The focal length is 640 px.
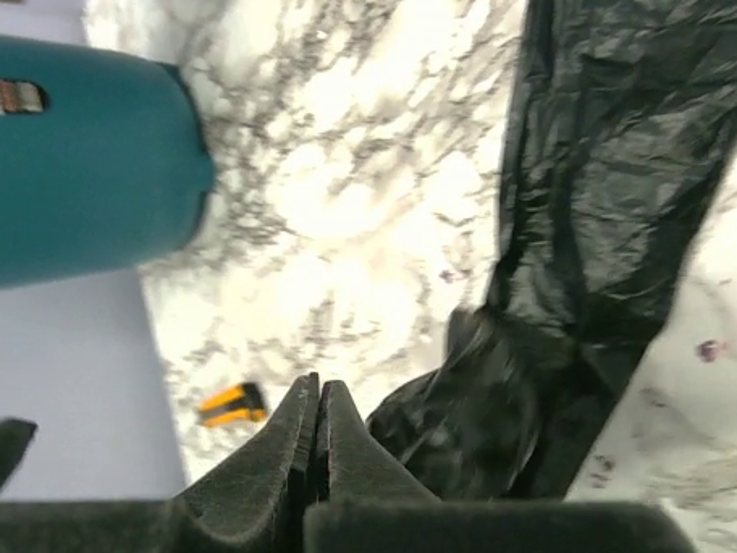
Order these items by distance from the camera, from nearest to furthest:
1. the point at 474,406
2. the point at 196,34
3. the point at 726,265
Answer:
1. the point at 726,265
2. the point at 474,406
3. the point at 196,34

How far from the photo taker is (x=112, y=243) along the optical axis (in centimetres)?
56.5

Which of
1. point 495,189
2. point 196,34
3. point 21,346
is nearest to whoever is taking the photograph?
point 495,189

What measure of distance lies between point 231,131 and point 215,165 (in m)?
0.045

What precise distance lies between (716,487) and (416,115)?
252mm

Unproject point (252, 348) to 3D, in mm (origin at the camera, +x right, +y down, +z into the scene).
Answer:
(-108, 67, 585)

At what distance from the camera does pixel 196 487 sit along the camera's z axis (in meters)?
0.085

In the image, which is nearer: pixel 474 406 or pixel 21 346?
pixel 474 406

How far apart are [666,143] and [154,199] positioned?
43.4 centimetres

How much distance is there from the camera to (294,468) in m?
0.092

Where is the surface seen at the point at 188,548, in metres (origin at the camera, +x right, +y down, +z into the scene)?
(-0.012, 0.018, 0.040)

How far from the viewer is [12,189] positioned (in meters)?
0.478

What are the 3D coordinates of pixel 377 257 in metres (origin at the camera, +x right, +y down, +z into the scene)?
(0.006, -0.012, 0.432)

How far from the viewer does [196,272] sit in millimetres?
662

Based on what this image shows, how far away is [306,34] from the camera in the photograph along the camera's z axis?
0.462 metres

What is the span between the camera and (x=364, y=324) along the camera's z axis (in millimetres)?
452

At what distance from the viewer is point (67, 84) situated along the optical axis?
0.513 m

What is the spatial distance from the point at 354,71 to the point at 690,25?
8.62 inches

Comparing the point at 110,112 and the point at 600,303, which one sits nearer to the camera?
the point at 600,303

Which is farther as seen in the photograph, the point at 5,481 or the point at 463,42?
the point at 463,42

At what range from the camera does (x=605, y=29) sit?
0.950ft

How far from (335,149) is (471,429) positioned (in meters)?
0.240

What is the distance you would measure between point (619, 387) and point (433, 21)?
0.223 meters
